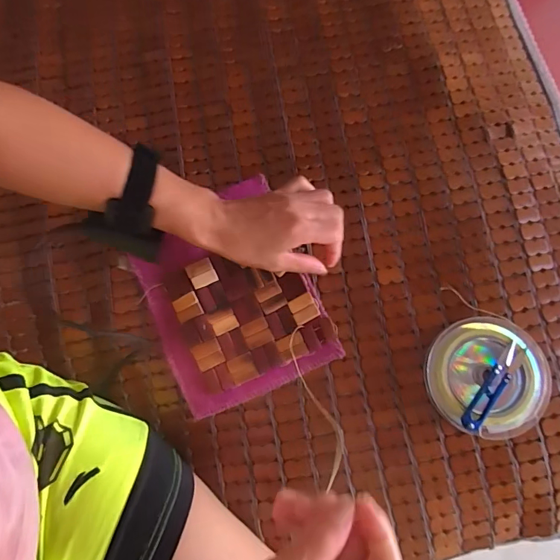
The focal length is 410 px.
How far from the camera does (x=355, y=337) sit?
0.44 metres

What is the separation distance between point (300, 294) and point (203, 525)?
9.47 inches

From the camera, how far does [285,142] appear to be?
1.611 feet

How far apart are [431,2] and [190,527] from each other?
0.67 meters

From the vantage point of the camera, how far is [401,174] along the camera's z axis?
0.47m

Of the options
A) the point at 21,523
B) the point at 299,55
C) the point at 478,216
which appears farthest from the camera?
the point at 299,55

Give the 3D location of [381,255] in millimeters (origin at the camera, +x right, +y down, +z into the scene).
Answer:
(113, -27, 459)

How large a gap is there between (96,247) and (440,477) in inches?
17.33

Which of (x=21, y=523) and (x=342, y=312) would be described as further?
(x=342, y=312)

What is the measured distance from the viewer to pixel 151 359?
447 millimetres

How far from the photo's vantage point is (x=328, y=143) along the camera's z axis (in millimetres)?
487

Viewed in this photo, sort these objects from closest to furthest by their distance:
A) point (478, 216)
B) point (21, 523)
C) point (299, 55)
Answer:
1. point (21, 523)
2. point (478, 216)
3. point (299, 55)

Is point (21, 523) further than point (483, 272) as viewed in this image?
No

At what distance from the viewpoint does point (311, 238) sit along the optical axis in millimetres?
363

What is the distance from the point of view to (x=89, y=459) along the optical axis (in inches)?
14.12

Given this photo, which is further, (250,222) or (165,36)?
(165,36)

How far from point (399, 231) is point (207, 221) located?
227mm

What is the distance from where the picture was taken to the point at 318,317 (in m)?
0.44

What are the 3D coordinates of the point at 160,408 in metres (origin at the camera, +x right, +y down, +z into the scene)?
(-0.132, 0.142, 0.453)

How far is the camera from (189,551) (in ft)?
1.17

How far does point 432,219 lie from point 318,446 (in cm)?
27.5

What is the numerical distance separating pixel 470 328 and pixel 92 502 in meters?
0.39

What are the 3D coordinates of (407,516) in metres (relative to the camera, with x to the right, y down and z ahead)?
(0.125, 0.233, 0.406)
